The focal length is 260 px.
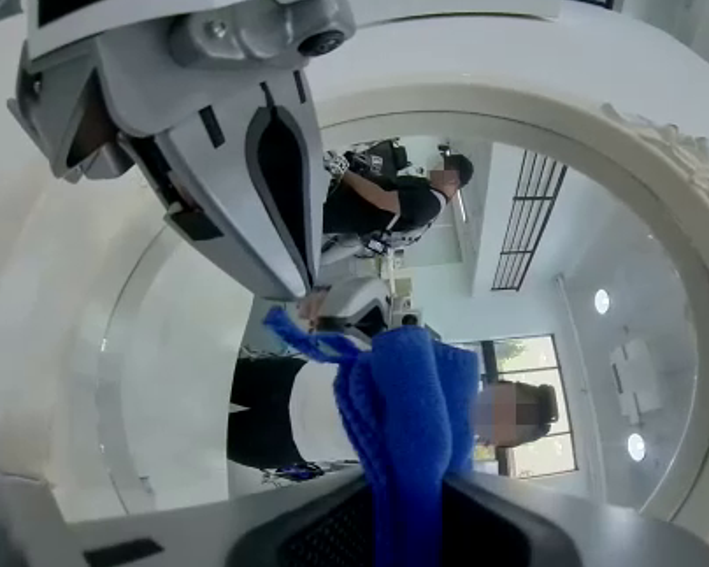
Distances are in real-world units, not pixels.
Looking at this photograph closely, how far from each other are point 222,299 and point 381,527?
0.697 m

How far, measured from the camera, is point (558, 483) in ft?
11.509

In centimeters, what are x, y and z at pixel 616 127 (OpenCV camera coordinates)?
(21.4, -15.2, 15.0)

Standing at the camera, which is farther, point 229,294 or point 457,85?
point 229,294

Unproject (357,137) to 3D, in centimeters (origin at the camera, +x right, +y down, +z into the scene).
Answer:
(-0.2, -18.3, 32.5)

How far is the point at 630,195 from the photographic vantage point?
0.529ft

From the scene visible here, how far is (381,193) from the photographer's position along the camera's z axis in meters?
1.557

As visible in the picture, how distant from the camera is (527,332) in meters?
5.422

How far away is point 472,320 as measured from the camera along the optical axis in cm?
591.1

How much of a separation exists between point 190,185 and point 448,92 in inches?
11.21

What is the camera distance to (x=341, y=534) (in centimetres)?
5.8

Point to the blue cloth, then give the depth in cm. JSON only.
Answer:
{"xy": [404, 418], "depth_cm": 8.0}

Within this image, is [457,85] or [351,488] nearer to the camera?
[351,488]

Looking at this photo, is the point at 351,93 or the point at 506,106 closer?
the point at 506,106

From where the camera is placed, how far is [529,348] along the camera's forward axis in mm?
5350

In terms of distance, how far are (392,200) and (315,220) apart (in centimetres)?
149.3

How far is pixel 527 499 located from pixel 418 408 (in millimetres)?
45

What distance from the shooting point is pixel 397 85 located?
0.265 metres
